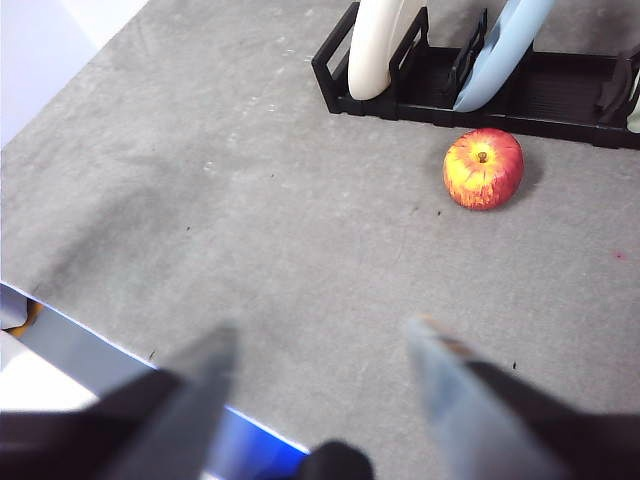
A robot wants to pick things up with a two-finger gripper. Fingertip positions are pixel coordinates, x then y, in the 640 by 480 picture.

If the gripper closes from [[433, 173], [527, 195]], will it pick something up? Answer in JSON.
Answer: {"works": true}

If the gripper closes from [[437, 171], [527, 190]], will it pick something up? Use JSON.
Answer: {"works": true}

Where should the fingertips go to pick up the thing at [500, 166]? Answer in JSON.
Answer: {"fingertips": [[433, 177], [535, 170]]}

